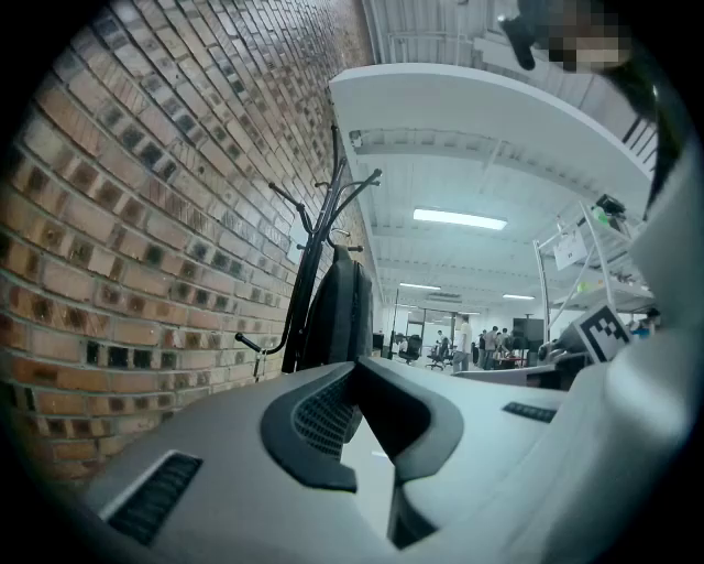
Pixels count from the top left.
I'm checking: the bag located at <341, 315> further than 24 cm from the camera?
yes
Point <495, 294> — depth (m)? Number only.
3.155
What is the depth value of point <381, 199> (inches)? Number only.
83.9
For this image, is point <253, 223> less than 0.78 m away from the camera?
yes
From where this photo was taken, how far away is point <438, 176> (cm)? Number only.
154.8
